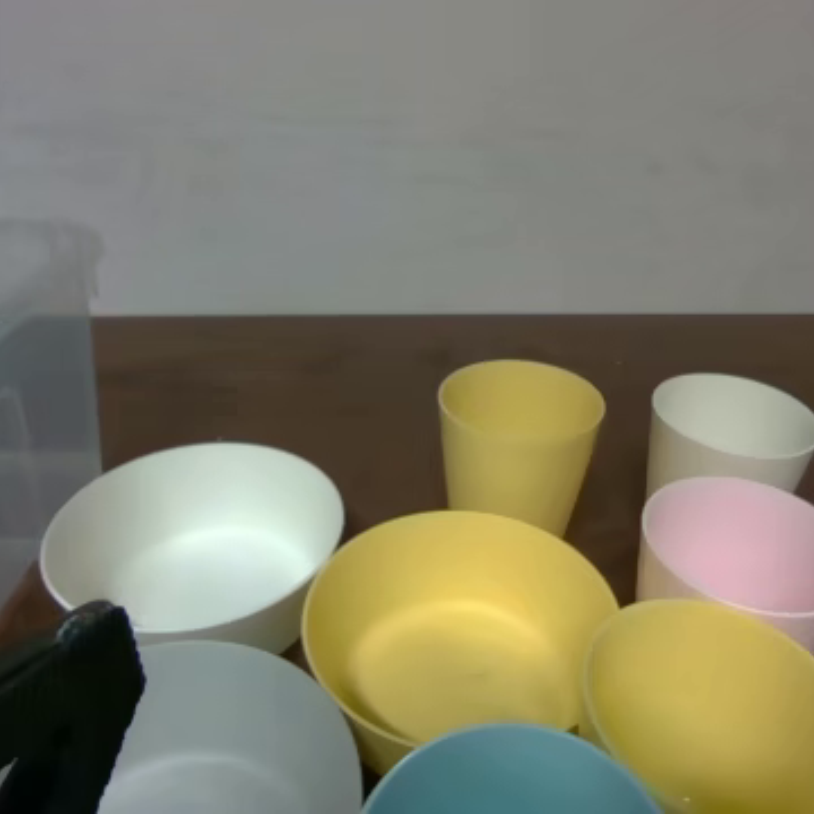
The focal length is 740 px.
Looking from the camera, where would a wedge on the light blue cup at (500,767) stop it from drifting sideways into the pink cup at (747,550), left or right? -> right
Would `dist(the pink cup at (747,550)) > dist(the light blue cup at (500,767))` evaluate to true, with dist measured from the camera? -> yes
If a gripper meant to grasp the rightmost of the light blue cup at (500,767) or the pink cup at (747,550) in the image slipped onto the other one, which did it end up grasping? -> the light blue cup
